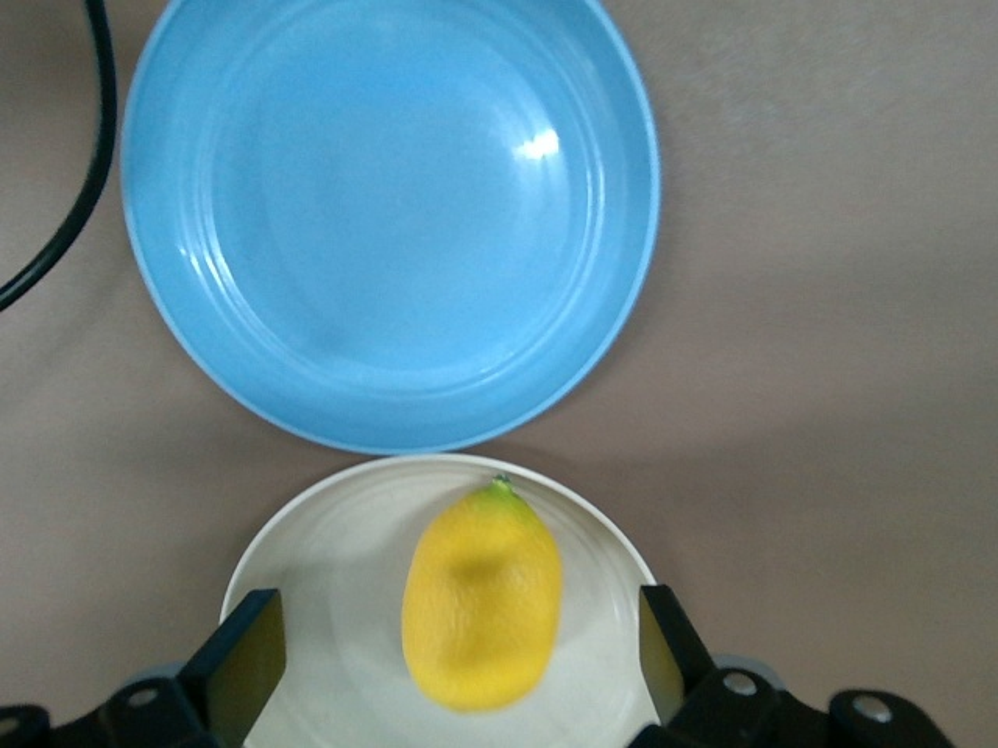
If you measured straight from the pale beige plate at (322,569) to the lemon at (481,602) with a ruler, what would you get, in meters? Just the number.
0.094
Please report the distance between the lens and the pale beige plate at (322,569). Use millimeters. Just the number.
272
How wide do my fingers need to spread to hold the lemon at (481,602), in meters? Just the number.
0.059
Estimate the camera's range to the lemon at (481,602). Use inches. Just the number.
8.4
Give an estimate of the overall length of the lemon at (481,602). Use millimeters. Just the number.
85
